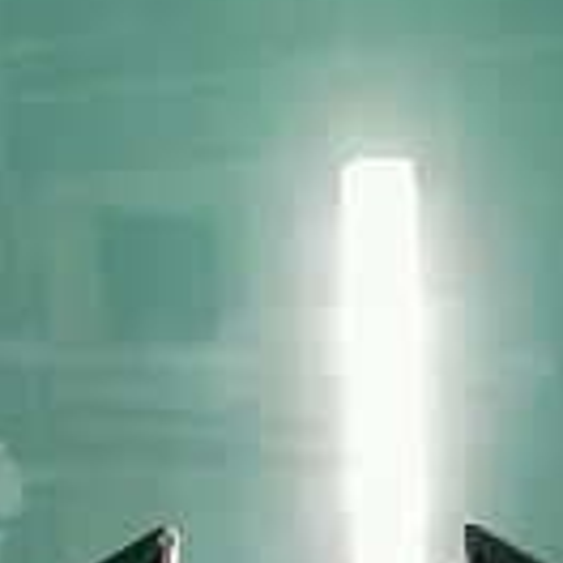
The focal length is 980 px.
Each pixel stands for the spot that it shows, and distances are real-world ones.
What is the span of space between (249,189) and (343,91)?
4.3 cm

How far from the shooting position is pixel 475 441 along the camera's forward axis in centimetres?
29.7

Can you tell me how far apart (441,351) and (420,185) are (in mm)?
51

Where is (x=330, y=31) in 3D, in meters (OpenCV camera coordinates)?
(0.015, -0.076, 0.311)

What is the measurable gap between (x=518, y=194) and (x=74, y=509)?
0.637ft

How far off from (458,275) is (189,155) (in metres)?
0.098

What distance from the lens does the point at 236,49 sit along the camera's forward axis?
322 mm

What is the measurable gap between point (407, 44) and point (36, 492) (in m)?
0.207

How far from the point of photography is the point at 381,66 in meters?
0.306

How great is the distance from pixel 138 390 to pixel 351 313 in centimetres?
8.5

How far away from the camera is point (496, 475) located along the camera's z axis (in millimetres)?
295

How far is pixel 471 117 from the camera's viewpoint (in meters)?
0.296

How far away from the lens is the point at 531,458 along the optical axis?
0.291 meters

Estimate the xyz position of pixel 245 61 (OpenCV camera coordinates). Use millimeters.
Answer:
(-12, -69, 321)

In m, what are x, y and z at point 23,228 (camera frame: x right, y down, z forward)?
(-0.093, -0.019, 0.356)

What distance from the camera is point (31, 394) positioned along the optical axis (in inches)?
14.14

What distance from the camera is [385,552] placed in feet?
1.019

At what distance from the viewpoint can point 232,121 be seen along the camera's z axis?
1.065ft
